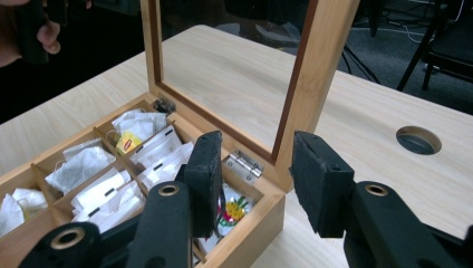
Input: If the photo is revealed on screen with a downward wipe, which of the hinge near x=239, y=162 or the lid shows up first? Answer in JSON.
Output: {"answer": "the lid"}
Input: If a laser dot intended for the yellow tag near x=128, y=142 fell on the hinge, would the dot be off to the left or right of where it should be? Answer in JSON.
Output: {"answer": "right"}
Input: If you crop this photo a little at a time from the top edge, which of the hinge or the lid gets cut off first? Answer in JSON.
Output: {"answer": "the lid"}
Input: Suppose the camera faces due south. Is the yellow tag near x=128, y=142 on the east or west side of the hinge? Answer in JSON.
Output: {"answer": "east"}
